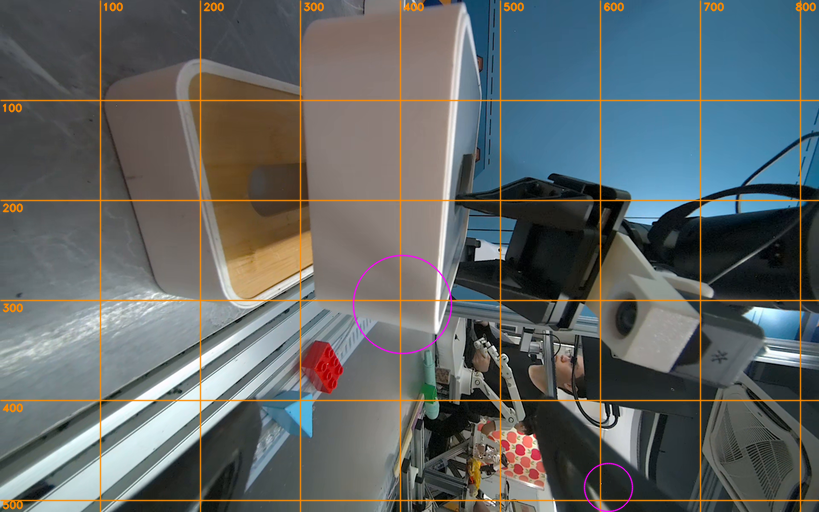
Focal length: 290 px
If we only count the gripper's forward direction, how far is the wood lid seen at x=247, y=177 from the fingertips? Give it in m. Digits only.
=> 0.10
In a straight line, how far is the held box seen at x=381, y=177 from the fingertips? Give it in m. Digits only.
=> 0.08
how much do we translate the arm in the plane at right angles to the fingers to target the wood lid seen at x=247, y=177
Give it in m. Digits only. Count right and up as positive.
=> [-0.09, 0.05]
